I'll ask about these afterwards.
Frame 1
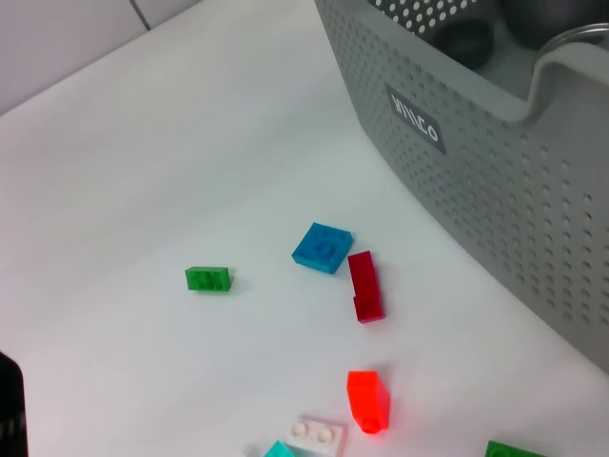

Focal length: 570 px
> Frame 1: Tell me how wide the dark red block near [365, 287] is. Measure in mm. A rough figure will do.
around 16 mm
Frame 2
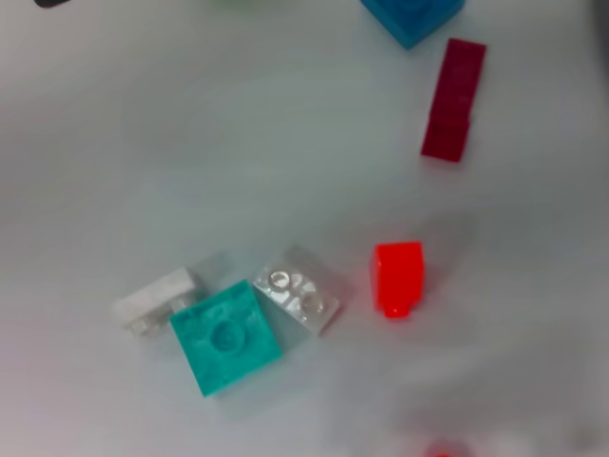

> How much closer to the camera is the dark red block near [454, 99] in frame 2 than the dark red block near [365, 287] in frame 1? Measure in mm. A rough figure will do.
134 mm
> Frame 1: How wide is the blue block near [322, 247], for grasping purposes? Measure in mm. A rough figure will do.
around 34 mm
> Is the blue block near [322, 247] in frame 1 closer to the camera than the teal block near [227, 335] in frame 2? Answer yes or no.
no
